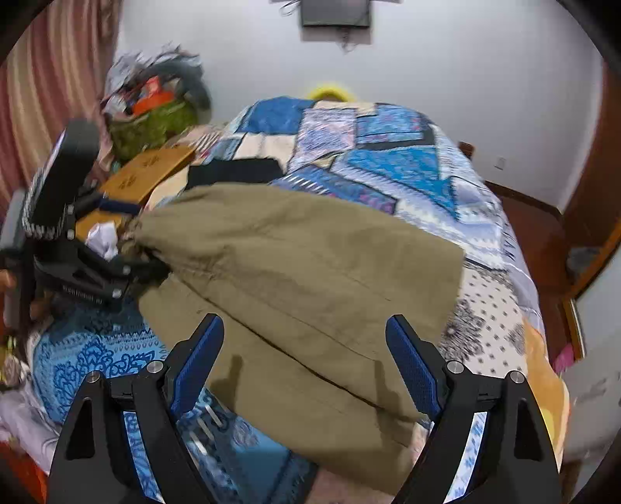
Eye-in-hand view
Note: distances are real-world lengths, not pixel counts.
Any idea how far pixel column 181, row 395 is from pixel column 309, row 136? approx. 69.5 centimeters
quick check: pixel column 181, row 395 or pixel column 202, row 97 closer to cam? pixel column 181, row 395
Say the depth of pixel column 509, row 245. approx. 34.1 centimeters
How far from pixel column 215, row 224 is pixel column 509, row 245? approx. 49.9 centimeters
